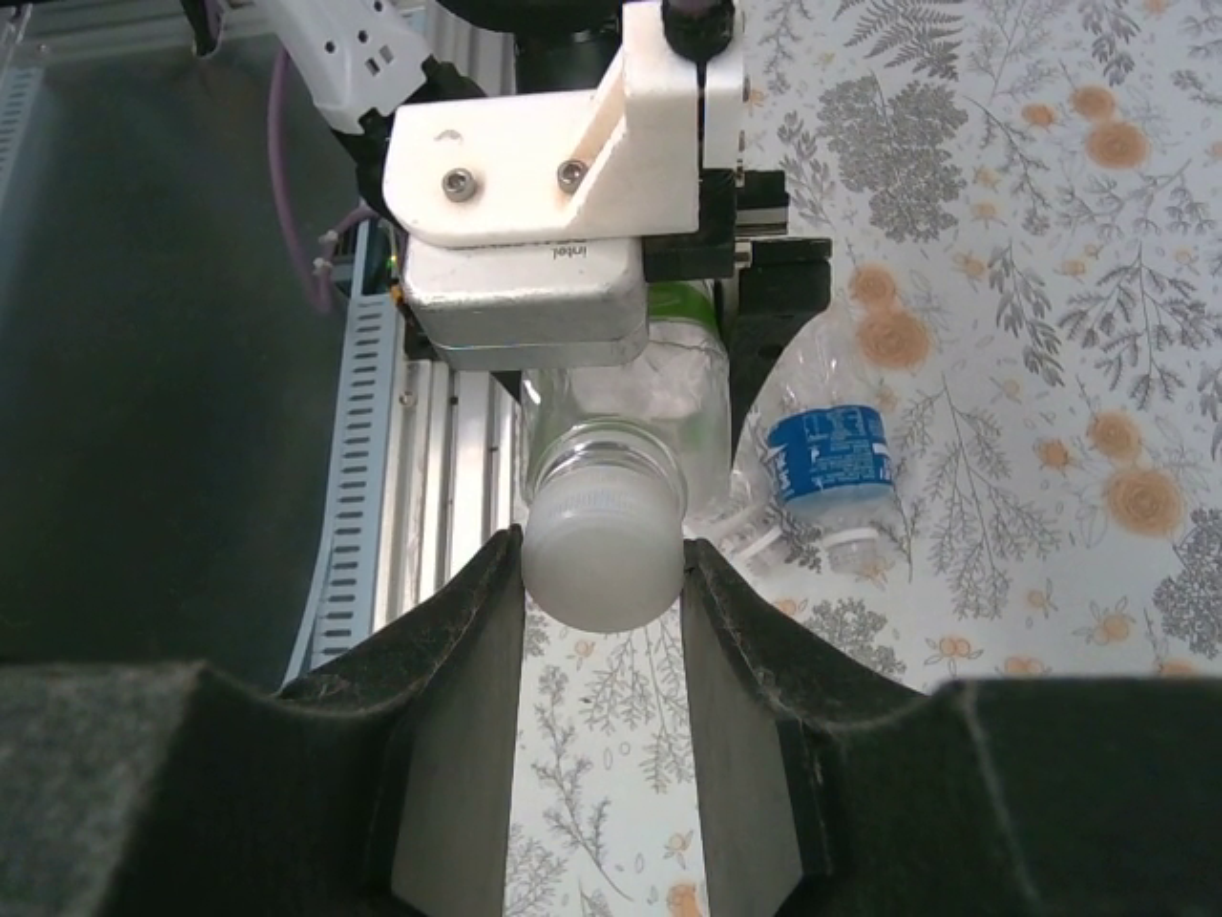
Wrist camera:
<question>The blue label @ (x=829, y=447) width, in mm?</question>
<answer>44</answer>
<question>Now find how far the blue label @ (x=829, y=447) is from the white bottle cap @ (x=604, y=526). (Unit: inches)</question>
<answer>11.7</answer>
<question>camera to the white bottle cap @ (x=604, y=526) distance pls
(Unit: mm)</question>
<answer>138</answer>
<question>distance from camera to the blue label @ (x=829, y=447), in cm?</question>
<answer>41.1</answer>
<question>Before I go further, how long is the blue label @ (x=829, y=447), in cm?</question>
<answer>6.5</answer>
